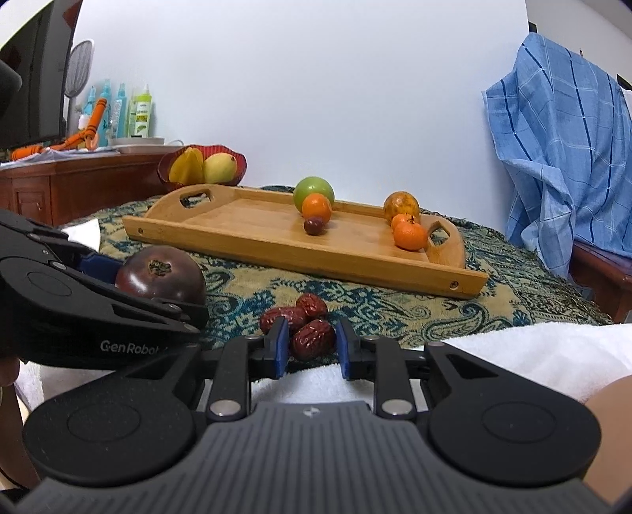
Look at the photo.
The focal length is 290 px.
Q: At what distance from the camera does the blue-and-tan patterned cover @ <395, 308> appear in cm? Reply in plain English.
A: Its depth is about 22.8cm.
Q: Need the closer of the plain pale wall @ <316, 99> and the dark red-brown wooden cabinet @ <79, 185> to the camera. Reply in plain English.
A: It's the dark red-brown wooden cabinet.
Q: If you measured straight from the spot at <273, 41> to the spot at <286, 237> with a ruler, what would you get in cm? Reply in plain English.
A: That's roughly 74.7cm.
Q: How far is the spot at <279, 336> from me, looking through this camera in cm? Reply in plain English.
A: The camera is 10.8cm from the spot at <279, 336>.
Q: In three-dimensional space, how far apart are the dark red-brown wooden cabinet @ <79, 185> and the blue-and-tan patterned cover @ <395, 308> in cm? Reply in plain English.
A: ~59.9cm
Q: What distance separates the spot at <521, 229> from the camera in cm? Reply in plain English.
A: The camera is 68.9cm from the spot at <521, 229>.
